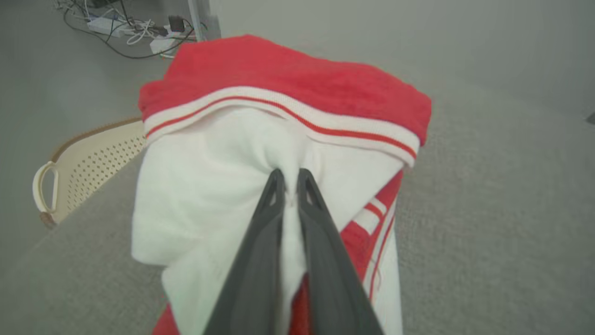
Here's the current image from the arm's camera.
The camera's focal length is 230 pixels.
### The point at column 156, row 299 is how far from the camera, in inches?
4.6 in.

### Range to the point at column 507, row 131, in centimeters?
19.9 cm.

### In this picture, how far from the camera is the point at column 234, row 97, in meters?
0.144 m.

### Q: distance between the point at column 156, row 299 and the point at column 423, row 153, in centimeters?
19.7 cm.

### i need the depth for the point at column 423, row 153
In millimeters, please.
175 mm.

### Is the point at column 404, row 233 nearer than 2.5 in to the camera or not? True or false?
False.

